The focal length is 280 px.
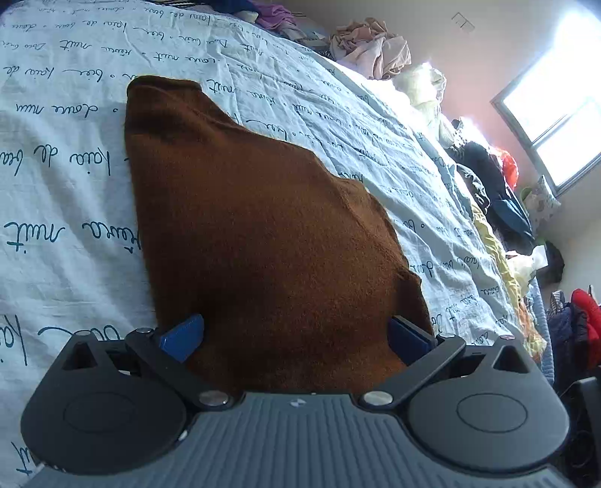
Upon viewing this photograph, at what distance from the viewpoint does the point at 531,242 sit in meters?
0.825

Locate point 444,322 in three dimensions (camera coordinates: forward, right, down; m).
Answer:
(0.297, 0.181, 0.085)

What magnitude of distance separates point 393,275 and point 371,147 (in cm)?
28.6

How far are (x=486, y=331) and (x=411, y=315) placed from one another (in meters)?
0.240

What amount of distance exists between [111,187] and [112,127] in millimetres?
68

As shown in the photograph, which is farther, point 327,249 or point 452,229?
point 452,229

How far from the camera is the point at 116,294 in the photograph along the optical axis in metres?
0.136

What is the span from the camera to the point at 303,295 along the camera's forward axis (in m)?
0.174

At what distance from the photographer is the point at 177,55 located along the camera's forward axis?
27.7cm

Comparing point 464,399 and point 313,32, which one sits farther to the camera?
point 313,32

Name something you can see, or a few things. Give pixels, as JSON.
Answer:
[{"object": "brown knitted garment", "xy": [244, 225]}, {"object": "window", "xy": [555, 94]}]

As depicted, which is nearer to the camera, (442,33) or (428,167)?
(428,167)

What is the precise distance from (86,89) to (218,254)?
22.5 centimetres

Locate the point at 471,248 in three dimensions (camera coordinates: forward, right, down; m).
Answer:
(0.427, 0.314, -0.005)

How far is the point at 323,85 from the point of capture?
0.454m

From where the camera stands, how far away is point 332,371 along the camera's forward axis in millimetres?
161

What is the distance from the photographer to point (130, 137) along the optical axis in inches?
7.07

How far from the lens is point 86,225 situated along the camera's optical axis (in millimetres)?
140
